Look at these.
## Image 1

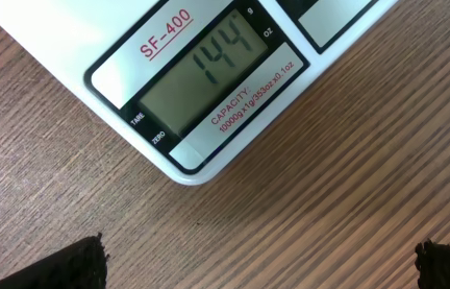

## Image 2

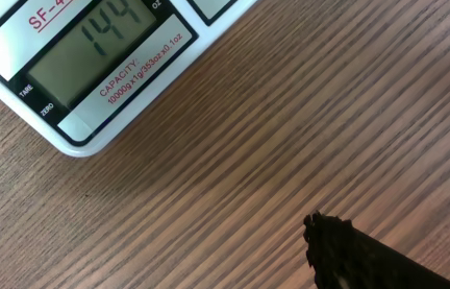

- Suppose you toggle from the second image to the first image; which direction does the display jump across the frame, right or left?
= right
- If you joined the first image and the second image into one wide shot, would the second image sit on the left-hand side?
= no
